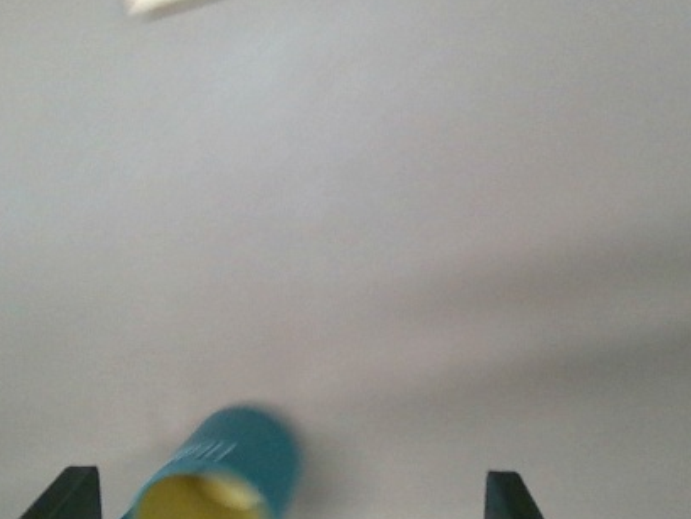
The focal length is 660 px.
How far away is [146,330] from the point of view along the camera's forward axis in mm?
447

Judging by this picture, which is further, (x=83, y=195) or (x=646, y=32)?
(x=83, y=195)

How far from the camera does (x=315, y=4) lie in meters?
0.396

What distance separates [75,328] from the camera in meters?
0.454

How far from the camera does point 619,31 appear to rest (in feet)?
1.233

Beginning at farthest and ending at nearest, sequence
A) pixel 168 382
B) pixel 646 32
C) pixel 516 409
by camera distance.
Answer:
pixel 168 382, pixel 516 409, pixel 646 32

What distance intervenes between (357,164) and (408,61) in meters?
0.070

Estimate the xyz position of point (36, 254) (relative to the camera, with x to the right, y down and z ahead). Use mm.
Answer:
(-214, -4, 449)

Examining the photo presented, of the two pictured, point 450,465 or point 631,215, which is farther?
point 450,465

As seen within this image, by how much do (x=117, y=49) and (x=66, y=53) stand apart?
3.5 cm

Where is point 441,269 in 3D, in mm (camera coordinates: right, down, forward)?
(61, 6, 413)

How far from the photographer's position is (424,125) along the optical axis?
1.312 feet

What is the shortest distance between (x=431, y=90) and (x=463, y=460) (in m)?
0.239

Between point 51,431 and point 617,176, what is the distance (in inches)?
16.56

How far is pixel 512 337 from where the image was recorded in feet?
1.359

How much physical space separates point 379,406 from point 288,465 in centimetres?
7.0

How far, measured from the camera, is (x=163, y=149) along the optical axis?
0.425m

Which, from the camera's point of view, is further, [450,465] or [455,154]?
[450,465]

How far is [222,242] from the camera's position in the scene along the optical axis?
1.410ft

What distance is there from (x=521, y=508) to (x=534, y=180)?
29.6 centimetres

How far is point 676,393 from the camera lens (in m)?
0.406

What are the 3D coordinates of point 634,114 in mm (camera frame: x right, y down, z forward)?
(170, -86, 383)

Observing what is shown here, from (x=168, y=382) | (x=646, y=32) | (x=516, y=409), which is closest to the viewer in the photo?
(x=646, y=32)
